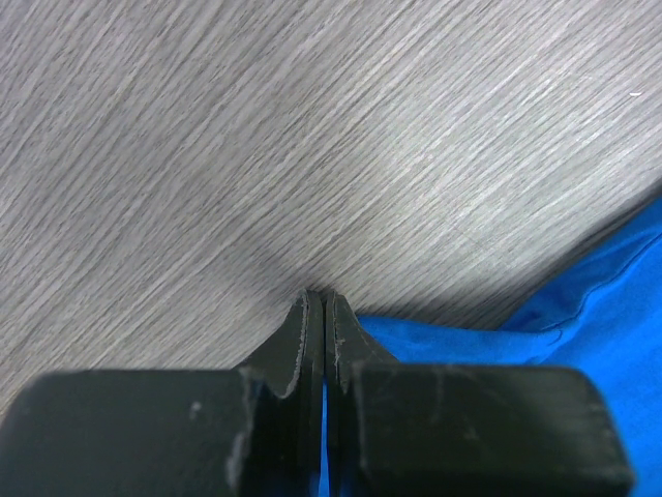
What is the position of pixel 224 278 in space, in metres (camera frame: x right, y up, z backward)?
(-0.040, -0.010, -0.152)

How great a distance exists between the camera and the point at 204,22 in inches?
4.88

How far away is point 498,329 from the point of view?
154 millimetres

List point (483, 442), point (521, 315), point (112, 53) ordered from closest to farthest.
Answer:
point (483, 442) < point (112, 53) < point (521, 315)

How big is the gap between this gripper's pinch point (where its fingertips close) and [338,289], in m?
0.007

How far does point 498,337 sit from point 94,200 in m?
0.153

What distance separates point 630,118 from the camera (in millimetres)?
128

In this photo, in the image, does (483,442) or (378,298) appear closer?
(483,442)

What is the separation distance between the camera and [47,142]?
138 mm

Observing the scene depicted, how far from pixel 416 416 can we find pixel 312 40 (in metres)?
0.122

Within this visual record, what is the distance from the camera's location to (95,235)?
14.9 cm

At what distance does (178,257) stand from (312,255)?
50 millimetres

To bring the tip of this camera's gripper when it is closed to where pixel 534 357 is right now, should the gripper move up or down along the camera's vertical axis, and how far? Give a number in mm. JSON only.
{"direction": "down", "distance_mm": 21}

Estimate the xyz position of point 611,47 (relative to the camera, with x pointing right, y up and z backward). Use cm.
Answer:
(8.5, 6.2, -12.2)

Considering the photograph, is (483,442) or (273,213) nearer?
(483,442)

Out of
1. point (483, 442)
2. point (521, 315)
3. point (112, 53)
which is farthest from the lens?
point (521, 315)

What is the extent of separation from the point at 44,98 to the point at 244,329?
0.105m

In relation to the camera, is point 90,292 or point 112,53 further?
point 90,292

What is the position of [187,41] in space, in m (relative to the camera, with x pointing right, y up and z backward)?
(-0.045, 0.065, -0.126)

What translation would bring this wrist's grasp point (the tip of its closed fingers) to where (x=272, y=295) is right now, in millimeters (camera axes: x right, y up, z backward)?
(-19, 1, -5)

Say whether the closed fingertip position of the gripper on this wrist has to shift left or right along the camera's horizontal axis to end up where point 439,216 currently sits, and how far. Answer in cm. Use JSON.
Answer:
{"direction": "right", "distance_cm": 4.1}

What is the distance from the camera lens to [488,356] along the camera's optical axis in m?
0.147

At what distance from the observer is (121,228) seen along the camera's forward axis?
14.7cm

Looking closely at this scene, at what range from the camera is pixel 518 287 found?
14.9cm

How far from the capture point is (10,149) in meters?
0.139

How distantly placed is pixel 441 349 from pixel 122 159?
13.2cm

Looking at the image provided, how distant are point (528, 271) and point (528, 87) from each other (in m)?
0.063
